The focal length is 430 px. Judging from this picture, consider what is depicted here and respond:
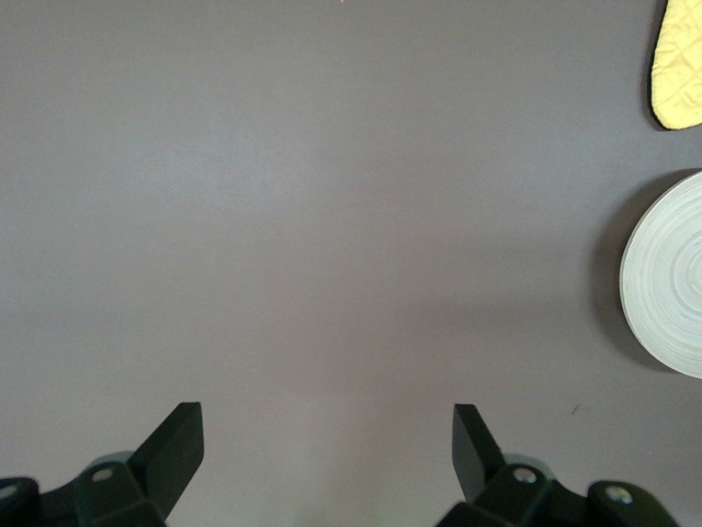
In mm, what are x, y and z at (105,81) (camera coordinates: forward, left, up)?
(590, 348, 261)

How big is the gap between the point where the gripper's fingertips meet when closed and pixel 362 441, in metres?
0.54

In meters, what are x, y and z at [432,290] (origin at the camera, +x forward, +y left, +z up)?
(0.624, -0.114, -0.032)

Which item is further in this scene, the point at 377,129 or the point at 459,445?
the point at 377,129

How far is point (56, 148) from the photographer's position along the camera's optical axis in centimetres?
60.6

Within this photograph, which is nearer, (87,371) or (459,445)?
(459,445)

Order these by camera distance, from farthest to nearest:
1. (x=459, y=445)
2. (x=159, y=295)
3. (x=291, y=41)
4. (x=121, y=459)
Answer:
1. (x=159, y=295)
2. (x=291, y=41)
3. (x=459, y=445)
4. (x=121, y=459)

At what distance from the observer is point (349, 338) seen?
63.9cm

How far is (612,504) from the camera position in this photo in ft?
0.30

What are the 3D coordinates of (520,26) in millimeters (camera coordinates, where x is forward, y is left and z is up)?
(567, -223, 324)

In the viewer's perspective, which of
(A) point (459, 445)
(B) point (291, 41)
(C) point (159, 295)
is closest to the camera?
(A) point (459, 445)

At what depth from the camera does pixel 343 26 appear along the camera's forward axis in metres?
0.57

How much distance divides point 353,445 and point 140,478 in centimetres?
59.8

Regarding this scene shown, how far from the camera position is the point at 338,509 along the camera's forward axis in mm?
685

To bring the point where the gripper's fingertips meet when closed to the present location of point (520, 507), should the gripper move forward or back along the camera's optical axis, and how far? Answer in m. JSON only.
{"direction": "back", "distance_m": 0.071}

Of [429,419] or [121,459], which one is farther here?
[429,419]

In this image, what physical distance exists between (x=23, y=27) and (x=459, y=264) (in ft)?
2.26

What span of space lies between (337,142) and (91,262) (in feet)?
1.34

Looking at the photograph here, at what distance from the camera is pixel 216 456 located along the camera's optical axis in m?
0.68

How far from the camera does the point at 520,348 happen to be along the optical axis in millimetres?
636

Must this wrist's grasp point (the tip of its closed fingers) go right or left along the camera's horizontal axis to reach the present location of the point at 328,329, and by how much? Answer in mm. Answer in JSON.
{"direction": "left", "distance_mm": 29}

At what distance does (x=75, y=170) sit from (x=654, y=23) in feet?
2.71

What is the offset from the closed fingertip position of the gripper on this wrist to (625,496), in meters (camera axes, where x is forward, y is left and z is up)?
(-0.071, -0.070, 0.012)

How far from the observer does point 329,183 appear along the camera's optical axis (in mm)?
603

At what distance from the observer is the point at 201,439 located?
0.515ft

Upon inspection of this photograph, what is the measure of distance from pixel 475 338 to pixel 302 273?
10.84 inches

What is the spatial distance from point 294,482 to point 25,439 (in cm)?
43.8
